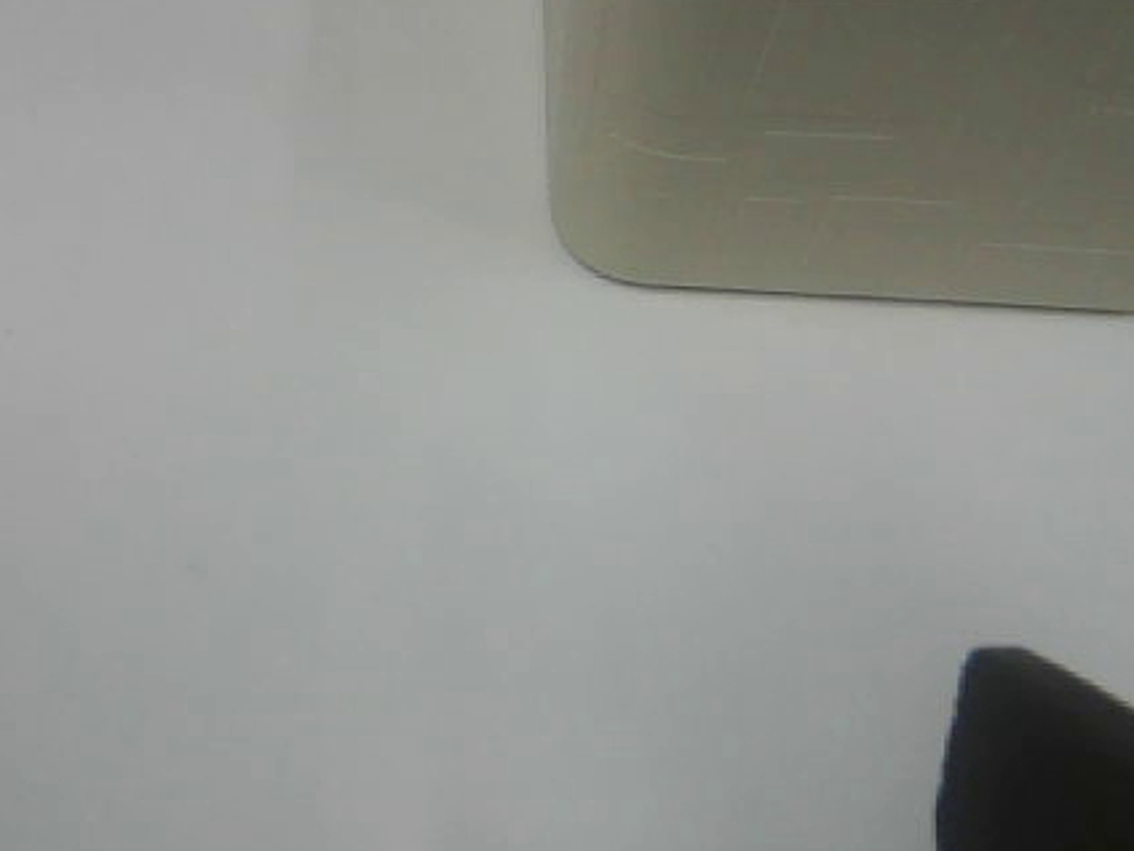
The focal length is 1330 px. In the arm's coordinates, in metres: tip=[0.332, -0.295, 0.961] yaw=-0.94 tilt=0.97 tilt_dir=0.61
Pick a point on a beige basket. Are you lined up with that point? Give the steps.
Beige basket: pixel (902, 54)
Where the gripper would land if lowered straight down: below the image
Gap right in the image ≈ 0.122 m
Gap up in the image ≈ 0.212 m
Image right, in the arm's axes = (cos(yaw), sin(yaw)) = (cos(-0.94), sin(-0.94)) = (0.590, -0.808)
Image up, in the arm's axes = (-sin(yaw), cos(yaw)) = (0.808, 0.590)
Move = gap right × image right + gap up × image up = 0.122 × (0.590, -0.808) + 0.212 × (0.808, 0.590) = (0.243, 0.027) m
Goal = tip + move = (0.332, -0.295) + (0.243, 0.027) = (0.575, -0.268) m
Distance to move = √(0.243² + 0.027²) = 0.244 m
Lined up (within 0.02 m)? 0.244 ≥ 0.02, so no
